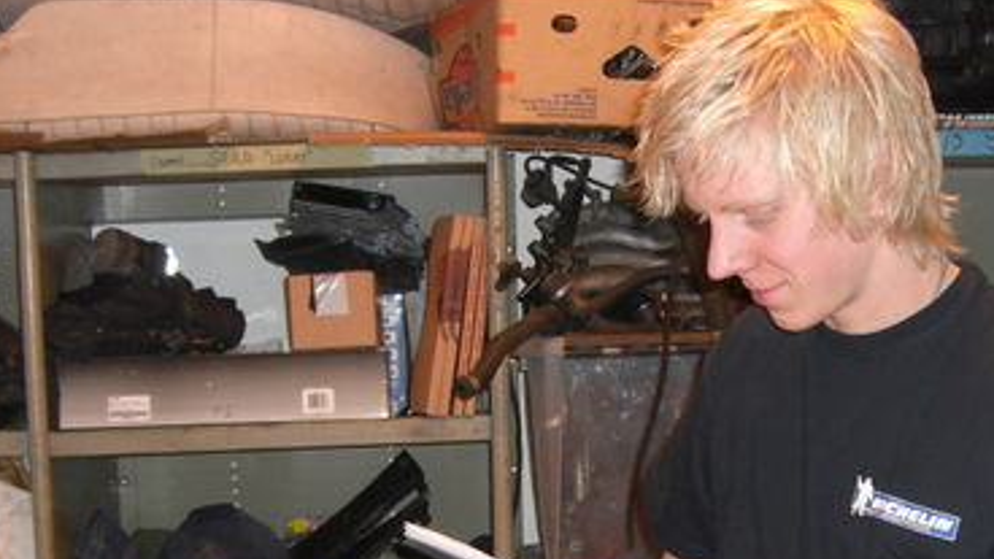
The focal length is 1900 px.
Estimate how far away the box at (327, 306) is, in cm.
311.2
